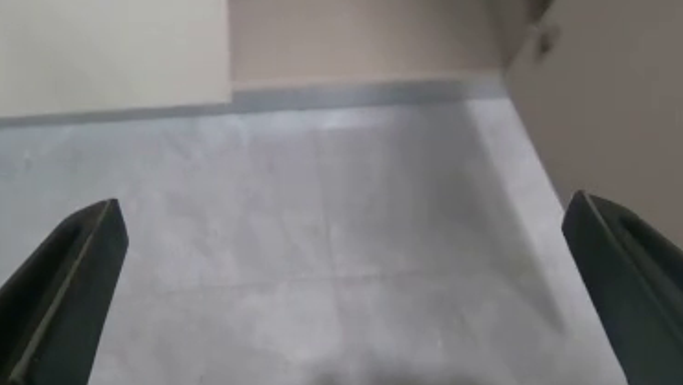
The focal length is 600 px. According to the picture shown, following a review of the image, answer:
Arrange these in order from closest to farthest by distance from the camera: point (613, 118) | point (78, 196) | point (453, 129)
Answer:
point (613, 118)
point (78, 196)
point (453, 129)

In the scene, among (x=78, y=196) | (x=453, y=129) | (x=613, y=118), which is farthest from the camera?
(x=453, y=129)

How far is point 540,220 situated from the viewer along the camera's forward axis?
0.909 metres

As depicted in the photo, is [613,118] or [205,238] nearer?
[613,118]

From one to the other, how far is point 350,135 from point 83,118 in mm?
391

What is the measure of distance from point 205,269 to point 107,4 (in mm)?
356

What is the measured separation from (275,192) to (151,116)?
0.699 feet

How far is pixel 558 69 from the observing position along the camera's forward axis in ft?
2.411

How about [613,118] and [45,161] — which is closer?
[613,118]

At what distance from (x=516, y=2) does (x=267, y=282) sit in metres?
0.490

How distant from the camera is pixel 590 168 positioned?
706mm

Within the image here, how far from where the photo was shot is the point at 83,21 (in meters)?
0.607

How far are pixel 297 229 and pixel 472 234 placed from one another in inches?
9.94

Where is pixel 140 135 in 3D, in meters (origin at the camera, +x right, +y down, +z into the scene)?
(-0.293, -0.082, 0.862)

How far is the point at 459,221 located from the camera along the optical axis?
2.900ft

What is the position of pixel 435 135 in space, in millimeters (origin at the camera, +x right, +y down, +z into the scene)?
(141, -86, 949)

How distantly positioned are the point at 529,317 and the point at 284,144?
1.398ft

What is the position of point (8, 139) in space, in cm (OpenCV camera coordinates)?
(-47.0, -7.6, 82.0)

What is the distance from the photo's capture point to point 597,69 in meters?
0.674

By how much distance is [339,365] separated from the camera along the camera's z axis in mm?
763

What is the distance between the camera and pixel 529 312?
83.7 centimetres

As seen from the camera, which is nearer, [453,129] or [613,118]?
[613,118]

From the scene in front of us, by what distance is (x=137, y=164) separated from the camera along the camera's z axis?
33.18 inches
